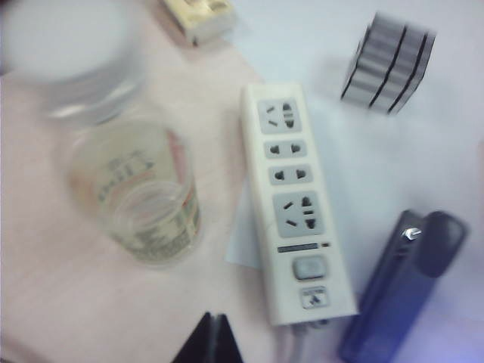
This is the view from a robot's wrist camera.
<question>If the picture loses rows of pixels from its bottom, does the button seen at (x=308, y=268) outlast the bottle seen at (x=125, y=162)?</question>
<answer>No.</answer>
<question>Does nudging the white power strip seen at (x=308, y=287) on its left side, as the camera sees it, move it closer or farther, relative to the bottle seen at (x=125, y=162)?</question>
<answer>Farther.</answer>
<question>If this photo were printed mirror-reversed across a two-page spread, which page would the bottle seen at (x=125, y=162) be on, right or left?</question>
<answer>Right.</answer>
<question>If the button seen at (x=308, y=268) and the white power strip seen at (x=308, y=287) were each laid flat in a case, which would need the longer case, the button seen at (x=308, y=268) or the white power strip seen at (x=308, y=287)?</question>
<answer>The white power strip.</answer>
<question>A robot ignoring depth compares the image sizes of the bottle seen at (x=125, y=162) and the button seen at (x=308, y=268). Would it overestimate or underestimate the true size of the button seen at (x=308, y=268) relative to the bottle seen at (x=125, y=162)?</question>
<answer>Underestimate.</answer>
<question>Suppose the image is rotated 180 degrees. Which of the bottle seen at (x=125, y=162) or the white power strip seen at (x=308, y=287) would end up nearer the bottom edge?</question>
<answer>The bottle.</answer>
